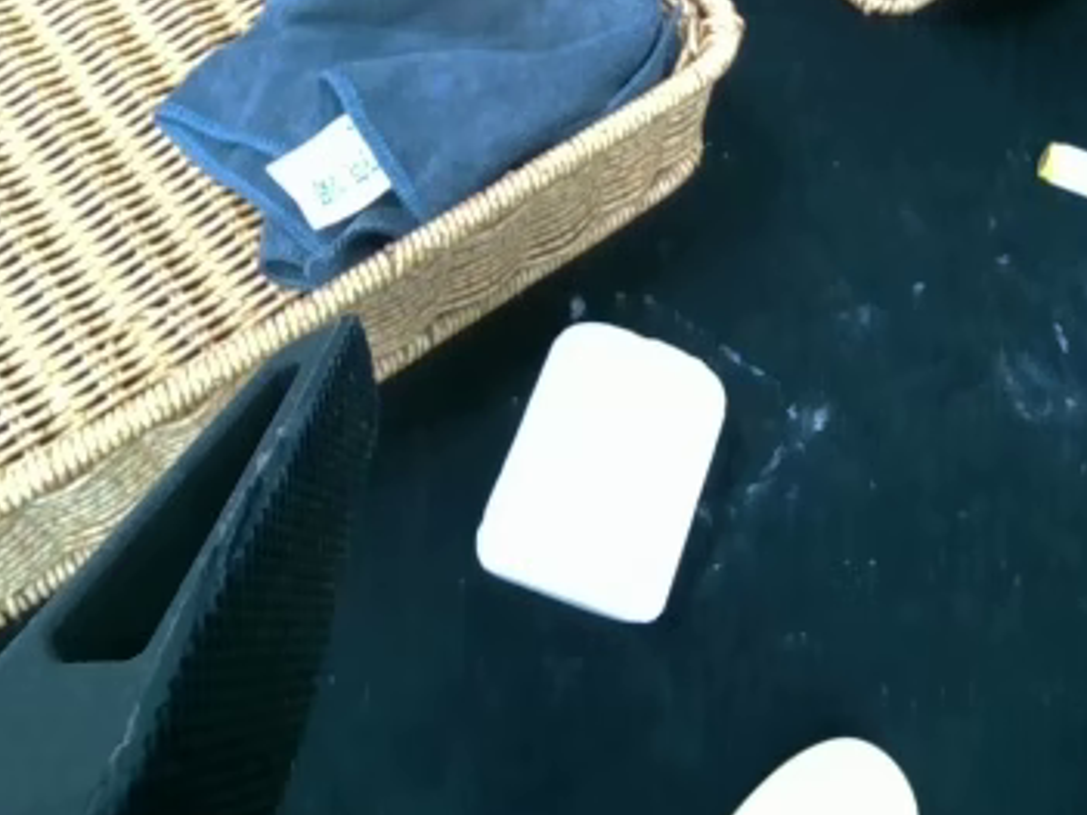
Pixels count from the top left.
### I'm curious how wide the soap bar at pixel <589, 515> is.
58 millimetres.

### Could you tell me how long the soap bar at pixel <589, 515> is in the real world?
86 millimetres.

